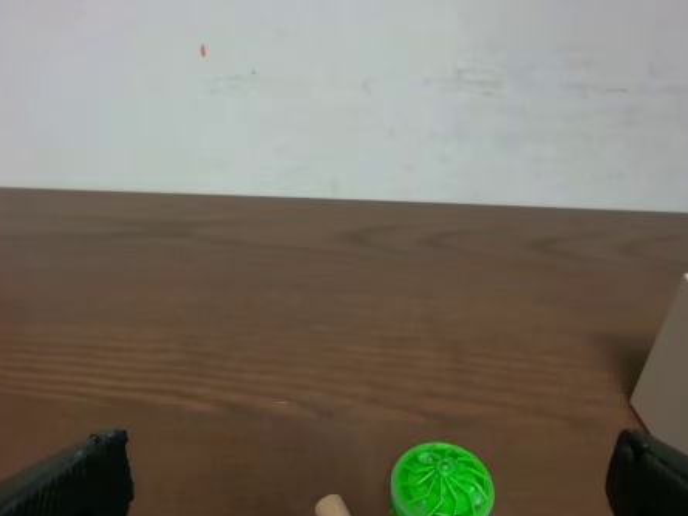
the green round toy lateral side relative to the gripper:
Right.
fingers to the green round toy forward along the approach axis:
0.10 meters.
